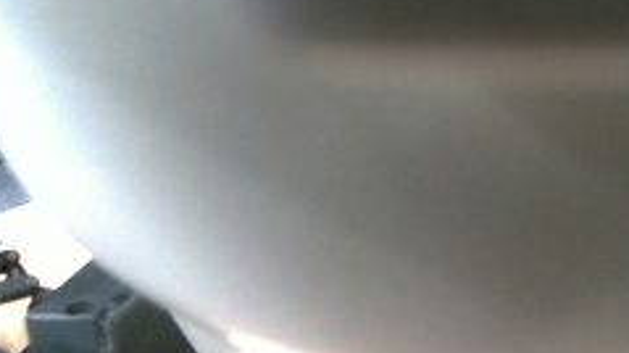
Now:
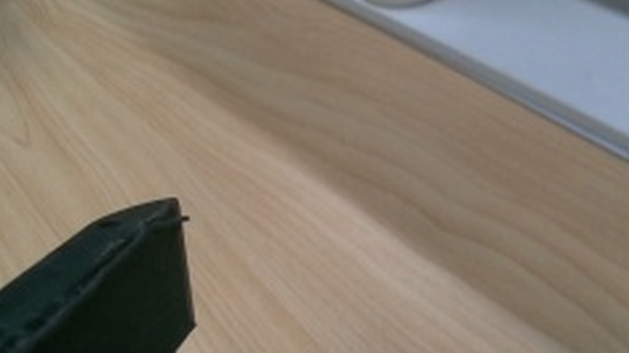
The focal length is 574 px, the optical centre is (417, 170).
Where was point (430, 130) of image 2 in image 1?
out of view
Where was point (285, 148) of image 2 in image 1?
out of view
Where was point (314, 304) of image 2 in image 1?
out of view
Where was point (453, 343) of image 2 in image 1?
out of view
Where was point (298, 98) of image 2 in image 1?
out of view
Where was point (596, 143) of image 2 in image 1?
out of view
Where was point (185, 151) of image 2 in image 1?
out of view
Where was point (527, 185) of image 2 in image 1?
out of view
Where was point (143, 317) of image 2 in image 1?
on the gripper
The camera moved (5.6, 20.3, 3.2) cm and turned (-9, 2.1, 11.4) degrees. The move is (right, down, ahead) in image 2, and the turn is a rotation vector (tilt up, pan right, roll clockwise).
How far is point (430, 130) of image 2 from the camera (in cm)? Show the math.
Match in image 1: out of view, so can't triangulate
Depth ≈ 28.0 cm
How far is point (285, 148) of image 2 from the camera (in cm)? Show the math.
Match in image 1: out of view, so can't triangulate
Depth ≈ 28.1 cm
